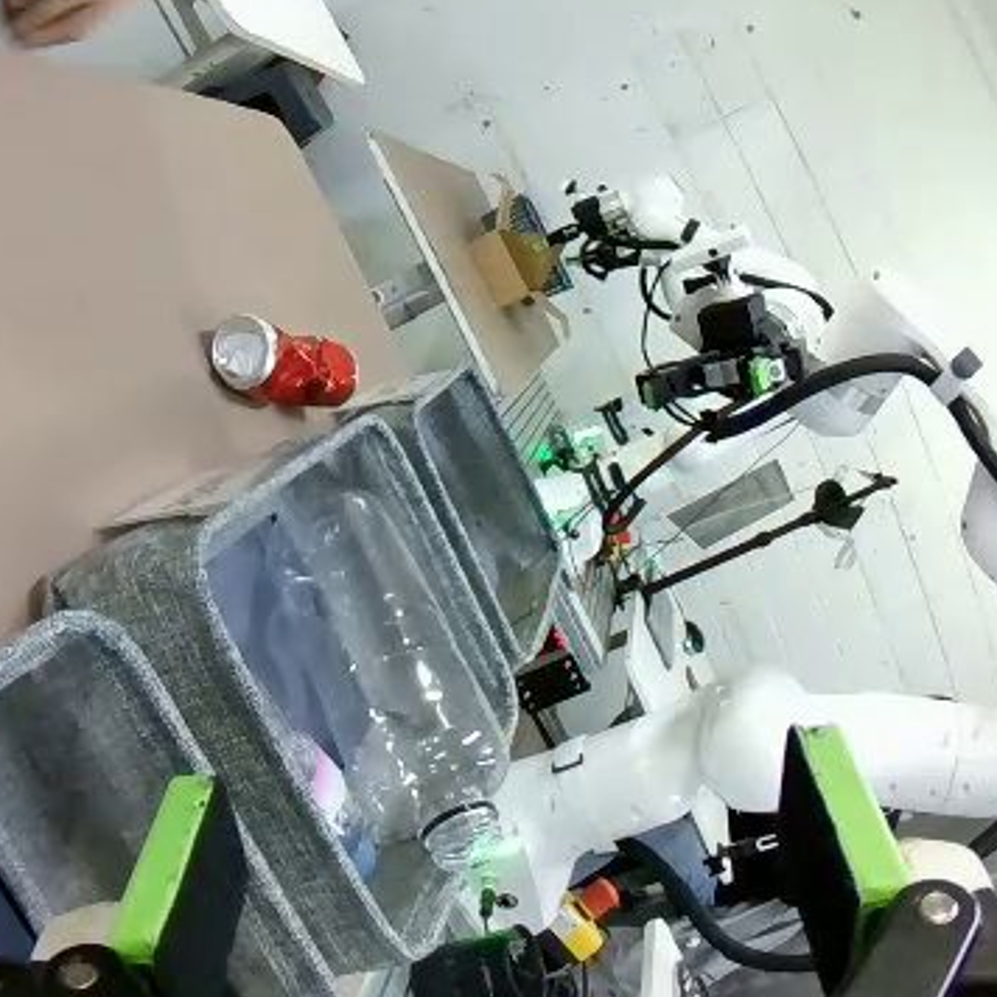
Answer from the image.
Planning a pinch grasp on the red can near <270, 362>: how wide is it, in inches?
Approx. 1.9 inches.
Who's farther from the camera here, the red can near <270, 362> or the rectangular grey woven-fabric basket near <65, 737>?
The red can.
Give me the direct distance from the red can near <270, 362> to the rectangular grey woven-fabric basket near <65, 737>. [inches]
Approx. 14.5 inches.
